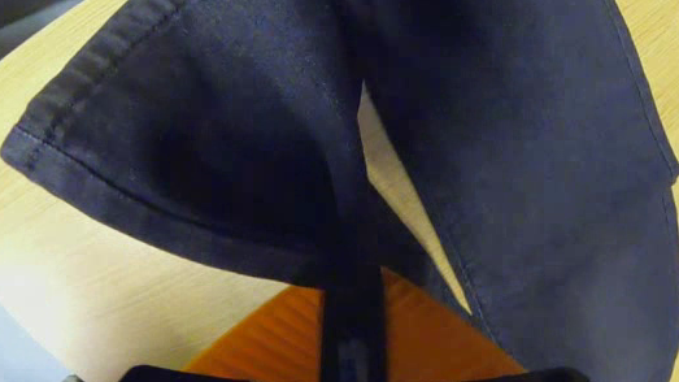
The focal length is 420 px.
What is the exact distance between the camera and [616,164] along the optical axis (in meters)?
0.282

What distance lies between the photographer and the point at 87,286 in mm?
261

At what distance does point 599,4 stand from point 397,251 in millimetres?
268

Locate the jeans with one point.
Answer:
[344,101]

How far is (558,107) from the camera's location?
10.35 inches

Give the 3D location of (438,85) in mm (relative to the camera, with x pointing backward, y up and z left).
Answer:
(-253, 76, -64)

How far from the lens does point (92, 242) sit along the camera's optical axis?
0.253m

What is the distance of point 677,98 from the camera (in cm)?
30.1

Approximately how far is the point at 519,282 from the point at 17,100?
0.398m

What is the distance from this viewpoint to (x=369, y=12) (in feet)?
0.772

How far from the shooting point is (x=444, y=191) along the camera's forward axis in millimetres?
268

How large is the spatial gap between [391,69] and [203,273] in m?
0.195

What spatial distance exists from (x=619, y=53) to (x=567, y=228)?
166 mm

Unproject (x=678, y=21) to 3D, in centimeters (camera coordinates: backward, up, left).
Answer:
(-28.2, 16.9, -34.6)

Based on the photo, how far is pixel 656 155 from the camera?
28.9 cm

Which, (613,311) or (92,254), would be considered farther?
(613,311)
